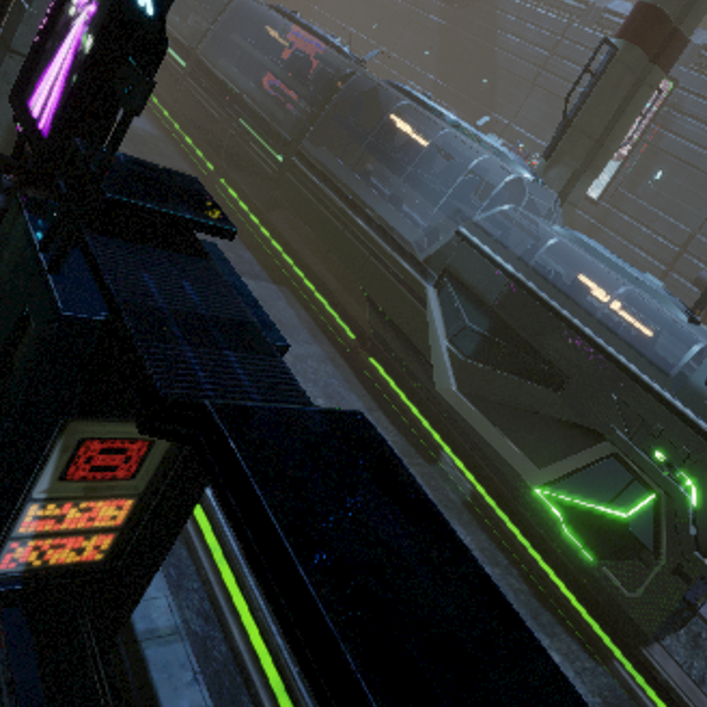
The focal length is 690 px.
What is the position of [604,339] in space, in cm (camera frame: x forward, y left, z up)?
(1199, -444, 31)

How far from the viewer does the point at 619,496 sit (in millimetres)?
11936

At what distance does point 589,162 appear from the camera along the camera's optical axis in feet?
59.7

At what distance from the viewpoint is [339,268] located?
68.9ft

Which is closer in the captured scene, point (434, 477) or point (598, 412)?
point (598, 412)

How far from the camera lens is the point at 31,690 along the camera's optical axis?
5.38 metres

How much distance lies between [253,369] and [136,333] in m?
0.77

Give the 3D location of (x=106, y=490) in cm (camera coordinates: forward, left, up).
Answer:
(563, 183, -96)

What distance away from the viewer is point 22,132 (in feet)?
25.3

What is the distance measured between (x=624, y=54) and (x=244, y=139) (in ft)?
37.5

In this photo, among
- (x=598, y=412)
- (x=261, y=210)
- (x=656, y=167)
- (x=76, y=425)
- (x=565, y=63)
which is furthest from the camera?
(x=565, y=63)

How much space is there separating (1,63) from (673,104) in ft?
91.1

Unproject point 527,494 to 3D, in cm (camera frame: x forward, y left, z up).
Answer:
(1333, -328, -250)

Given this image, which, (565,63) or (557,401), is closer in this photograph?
(557,401)

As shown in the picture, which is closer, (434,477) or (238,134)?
(434,477)

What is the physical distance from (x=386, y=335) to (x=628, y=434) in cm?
634

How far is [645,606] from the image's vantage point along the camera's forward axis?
38.2 ft

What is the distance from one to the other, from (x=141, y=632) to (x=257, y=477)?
4.60 metres

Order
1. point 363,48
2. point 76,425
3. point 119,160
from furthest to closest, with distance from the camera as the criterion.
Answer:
1. point 363,48
2. point 119,160
3. point 76,425

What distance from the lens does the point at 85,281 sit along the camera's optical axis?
15.3ft

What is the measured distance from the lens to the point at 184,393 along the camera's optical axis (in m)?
4.05

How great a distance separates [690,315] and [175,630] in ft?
31.6

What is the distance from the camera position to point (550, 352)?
12654 millimetres
